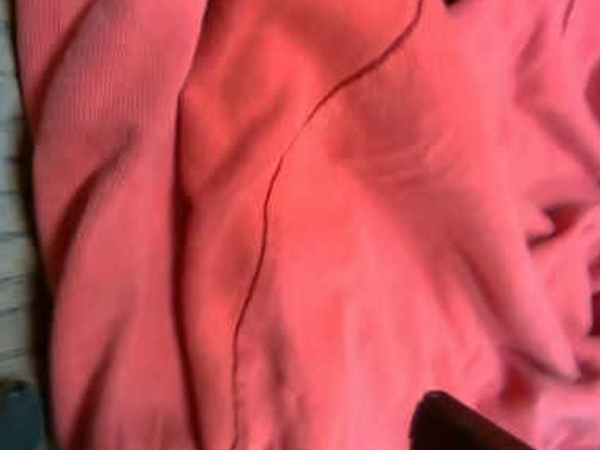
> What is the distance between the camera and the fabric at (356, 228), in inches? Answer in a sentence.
The fabric at (356, 228) appears at a camera distance of 6.1 inches.
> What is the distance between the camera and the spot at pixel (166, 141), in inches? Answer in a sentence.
The spot at pixel (166, 141) appears at a camera distance of 4.1 inches.
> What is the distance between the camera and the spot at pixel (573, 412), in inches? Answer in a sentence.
The spot at pixel (573, 412) appears at a camera distance of 10.3 inches.
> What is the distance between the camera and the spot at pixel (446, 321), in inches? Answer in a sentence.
The spot at pixel (446, 321) appears at a camera distance of 8.1 inches.
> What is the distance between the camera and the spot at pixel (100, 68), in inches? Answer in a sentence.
The spot at pixel (100, 68) appears at a camera distance of 3.6 inches.
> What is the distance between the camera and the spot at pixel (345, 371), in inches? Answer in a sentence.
The spot at pixel (345, 371) appears at a camera distance of 5.8 inches.
